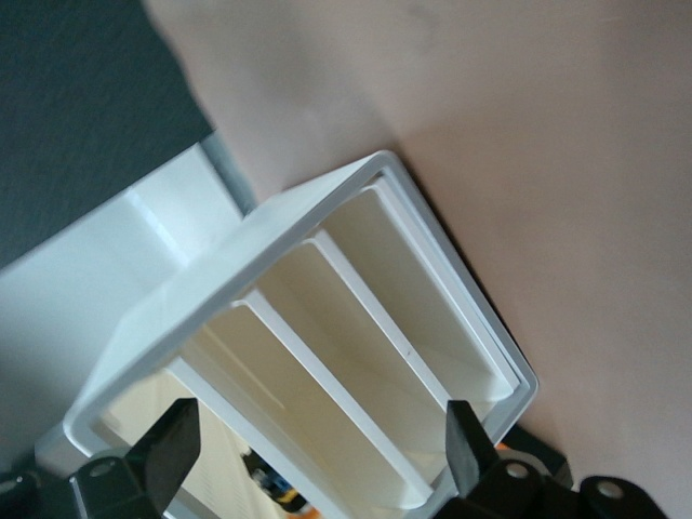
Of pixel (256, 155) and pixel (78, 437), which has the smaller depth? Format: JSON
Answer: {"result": "pixel (78, 437)"}
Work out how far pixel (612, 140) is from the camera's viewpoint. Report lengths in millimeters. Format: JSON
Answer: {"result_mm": 195}
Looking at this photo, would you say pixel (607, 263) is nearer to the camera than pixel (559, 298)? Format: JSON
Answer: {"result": true}
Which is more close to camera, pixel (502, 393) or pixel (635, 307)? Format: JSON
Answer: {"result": "pixel (635, 307)"}
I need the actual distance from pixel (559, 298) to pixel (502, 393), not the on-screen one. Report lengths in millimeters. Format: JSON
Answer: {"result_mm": 155}
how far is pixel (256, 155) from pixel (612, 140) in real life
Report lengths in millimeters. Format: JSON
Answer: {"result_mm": 497}
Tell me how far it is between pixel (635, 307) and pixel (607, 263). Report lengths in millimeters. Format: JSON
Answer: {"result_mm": 34}
